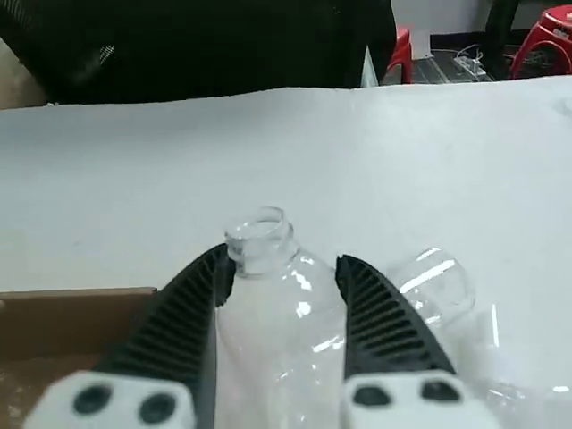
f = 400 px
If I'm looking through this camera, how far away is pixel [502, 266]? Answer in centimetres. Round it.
About 26 centimetres
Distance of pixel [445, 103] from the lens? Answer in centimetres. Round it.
About 41 centimetres
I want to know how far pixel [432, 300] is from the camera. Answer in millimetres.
About 244 millimetres
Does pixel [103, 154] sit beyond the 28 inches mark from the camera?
No
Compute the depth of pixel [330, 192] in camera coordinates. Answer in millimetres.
About 318 millimetres
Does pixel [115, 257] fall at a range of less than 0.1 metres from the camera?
No
